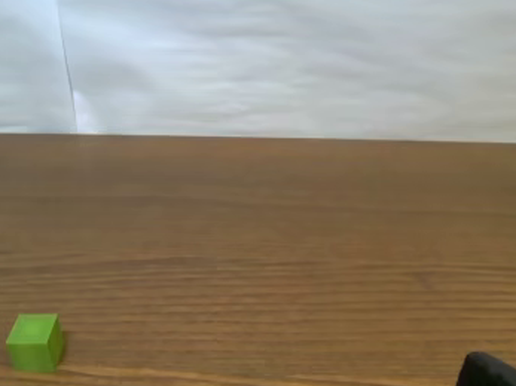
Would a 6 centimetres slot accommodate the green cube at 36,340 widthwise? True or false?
true
